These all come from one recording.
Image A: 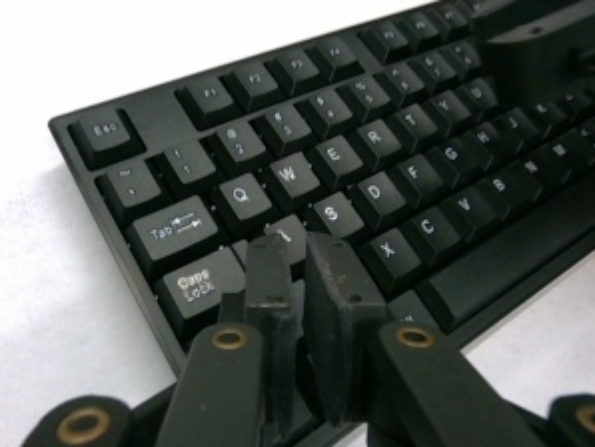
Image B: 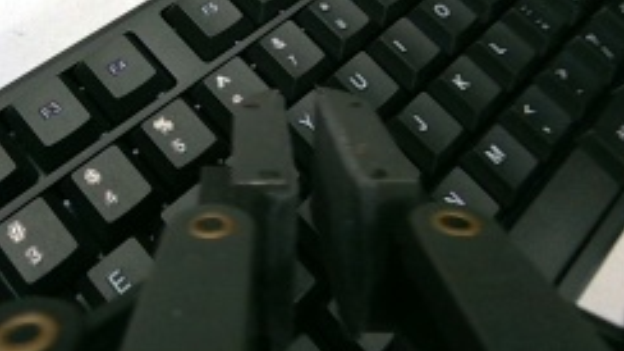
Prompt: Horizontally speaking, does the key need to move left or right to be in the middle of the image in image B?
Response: right

